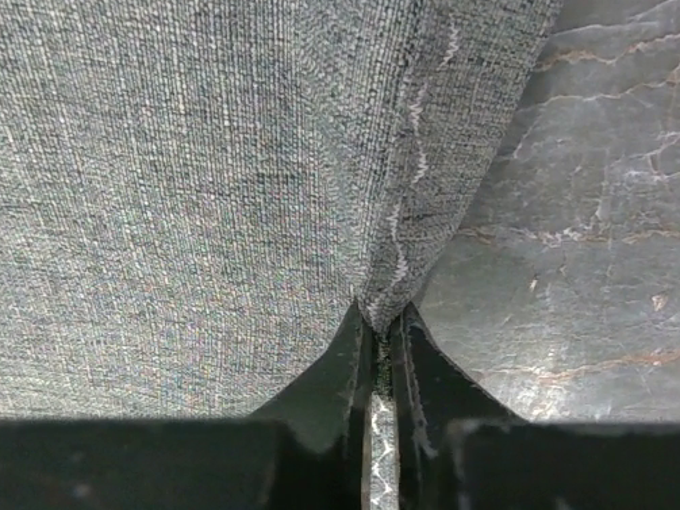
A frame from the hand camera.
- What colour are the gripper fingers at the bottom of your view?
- Black or very dark grey
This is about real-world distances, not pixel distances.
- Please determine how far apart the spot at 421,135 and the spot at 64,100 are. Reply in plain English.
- approx 7.4 cm
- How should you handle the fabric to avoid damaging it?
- Hold it firmly but gently near the edge, and lift slowly so the weave and stitching don't get pulled.
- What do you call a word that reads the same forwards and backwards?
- It is called a palindrome, like 'level'.
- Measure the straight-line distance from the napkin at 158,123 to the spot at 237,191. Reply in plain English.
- Roughly 2.2 cm.
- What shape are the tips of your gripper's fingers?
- They taper to narrow ends that meet at the fabric.
